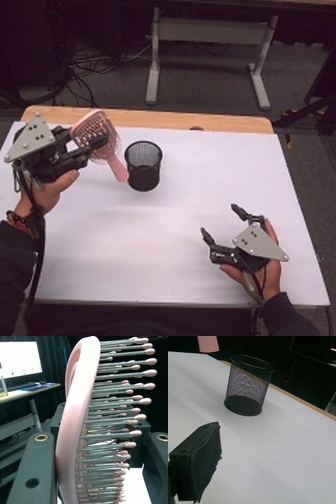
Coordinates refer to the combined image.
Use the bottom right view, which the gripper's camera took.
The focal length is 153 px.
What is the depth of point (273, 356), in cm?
158.4
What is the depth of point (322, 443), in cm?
30.0
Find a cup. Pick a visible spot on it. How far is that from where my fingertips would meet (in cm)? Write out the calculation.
Where the fingertips would meet: at (278, 428), depth ≈ 11.2 cm
Cup: at (248, 385), depth ≈ 27.5 cm
Ahead = object depth - fingertip depth = 27.5 - 11.2 = 16.3 cm
Right of the fingertips ≈ -4.2 cm
Down from the fingertips ≈ -6.9 cm
Straight-line distance = √(ahead² + right² + down²) = √(16.3² + (-4.2)² + (-6.9)²) = 18.2 cm
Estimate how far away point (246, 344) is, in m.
1.565
